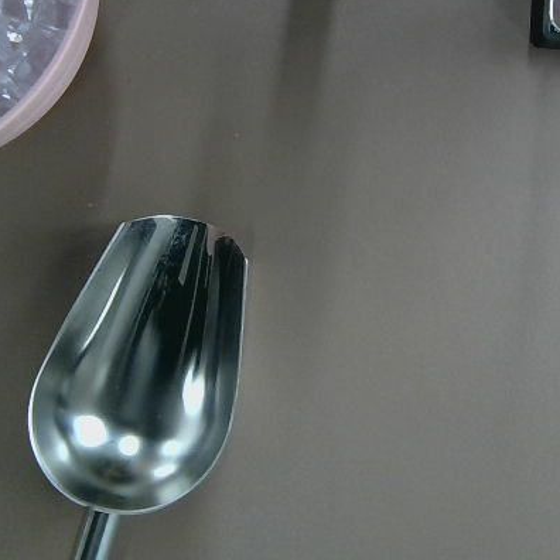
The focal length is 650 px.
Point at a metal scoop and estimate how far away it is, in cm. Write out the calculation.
Location: (135, 389)
Endpoints: (82, 505), (219, 232)
Apparent size = sqrt((219 - 82)^2 + (505 - 232)^2) = 305 px
Real size: about 14.8 cm
Depth = focal length * real size / apparent size = 650 * 14.8 / 305 = 31.5 cm
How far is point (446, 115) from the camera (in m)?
0.370
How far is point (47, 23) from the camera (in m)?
0.305
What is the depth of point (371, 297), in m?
0.363
